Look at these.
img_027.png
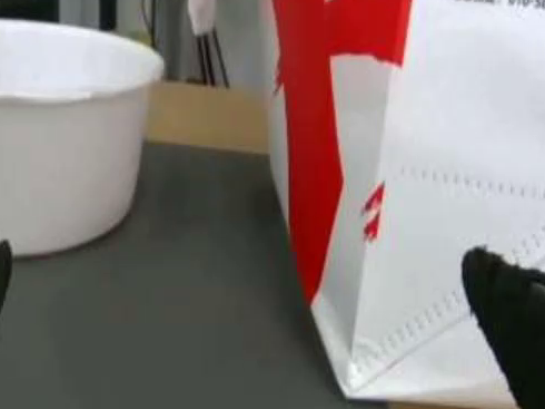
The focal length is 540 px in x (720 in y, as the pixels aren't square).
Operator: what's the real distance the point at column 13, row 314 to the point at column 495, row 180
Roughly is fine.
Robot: Approx. 0.27 m.
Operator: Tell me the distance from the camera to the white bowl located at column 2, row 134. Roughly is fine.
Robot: Approx. 0.31 m.
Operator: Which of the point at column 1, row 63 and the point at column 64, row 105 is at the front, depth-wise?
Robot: The point at column 64, row 105.
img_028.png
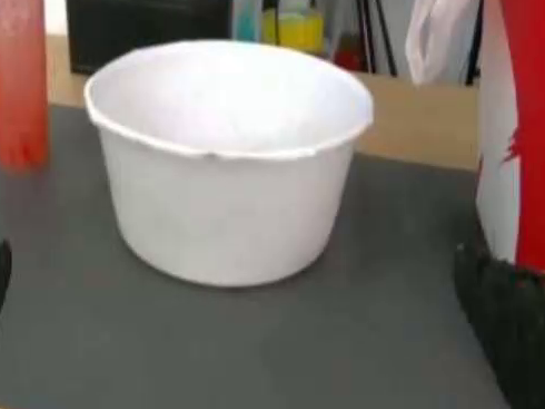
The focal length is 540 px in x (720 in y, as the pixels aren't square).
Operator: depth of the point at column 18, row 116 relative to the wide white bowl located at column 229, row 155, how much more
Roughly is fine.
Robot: Approx. 0.15 m.
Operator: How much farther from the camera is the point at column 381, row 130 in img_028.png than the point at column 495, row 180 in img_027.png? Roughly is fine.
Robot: 0.44 m.
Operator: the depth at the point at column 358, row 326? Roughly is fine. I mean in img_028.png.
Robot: Approx. 0.41 m.
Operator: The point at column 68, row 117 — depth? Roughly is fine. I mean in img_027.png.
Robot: Approx. 0.32 m.
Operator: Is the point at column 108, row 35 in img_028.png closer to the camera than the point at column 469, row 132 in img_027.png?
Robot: No.
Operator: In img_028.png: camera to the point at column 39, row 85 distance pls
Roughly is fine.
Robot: Approx. 0.51 m.
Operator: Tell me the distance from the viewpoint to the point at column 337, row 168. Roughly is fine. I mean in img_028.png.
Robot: Approx. 0.40 m.
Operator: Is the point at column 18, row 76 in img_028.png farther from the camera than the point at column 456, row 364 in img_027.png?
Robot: Yes.
